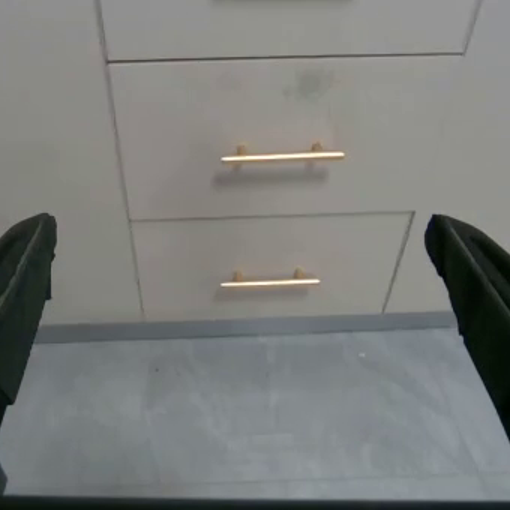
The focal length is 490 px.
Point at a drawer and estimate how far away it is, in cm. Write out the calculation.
Pixel: (341, 248)
Edges: (140, 271), (395, 263)
Size in the image = √((395 − 140)² + (271 − 263)²) = 255 px
Actual size ≈ 38.9 cm
Depth = focal length × actual size ÷ size in the image = 490 × 38.9 ÷ 255 = 74.7 cm
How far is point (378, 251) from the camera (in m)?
0.734
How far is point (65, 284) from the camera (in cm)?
75.0
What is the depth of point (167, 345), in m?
0.898
